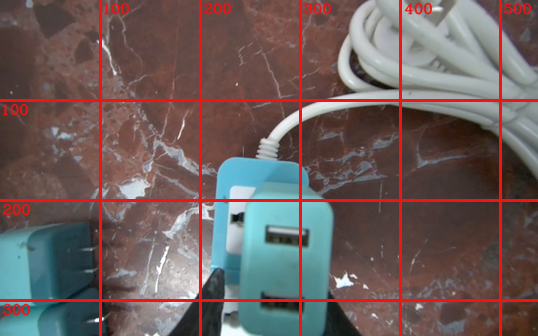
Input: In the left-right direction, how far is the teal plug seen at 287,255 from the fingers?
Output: Right by 0.7 centimetres
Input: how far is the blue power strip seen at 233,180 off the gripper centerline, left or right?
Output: Left by 1.7 centimetres
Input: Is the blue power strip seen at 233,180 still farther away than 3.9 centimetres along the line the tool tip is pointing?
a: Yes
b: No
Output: b
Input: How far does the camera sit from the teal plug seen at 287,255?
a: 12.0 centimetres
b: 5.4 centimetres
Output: b
